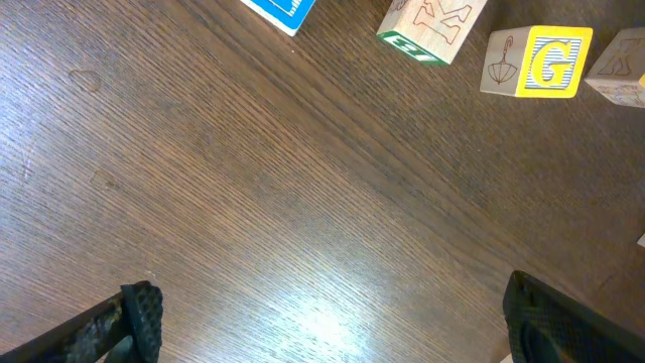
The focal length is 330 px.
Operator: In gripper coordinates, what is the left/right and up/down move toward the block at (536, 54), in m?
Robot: 0.10 to the right, 0.06 up
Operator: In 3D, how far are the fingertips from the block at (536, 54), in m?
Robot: 0.14
